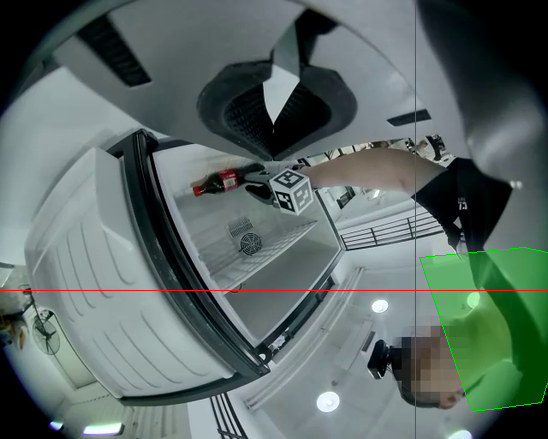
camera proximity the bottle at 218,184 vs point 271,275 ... the bottle at 218,184
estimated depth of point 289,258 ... 51cm
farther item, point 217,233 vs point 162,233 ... point 217,233
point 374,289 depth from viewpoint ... 369cm
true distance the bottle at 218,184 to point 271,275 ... 36cm
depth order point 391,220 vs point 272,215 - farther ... point 391,220
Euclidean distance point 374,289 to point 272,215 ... 541cm
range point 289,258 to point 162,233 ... 44cm
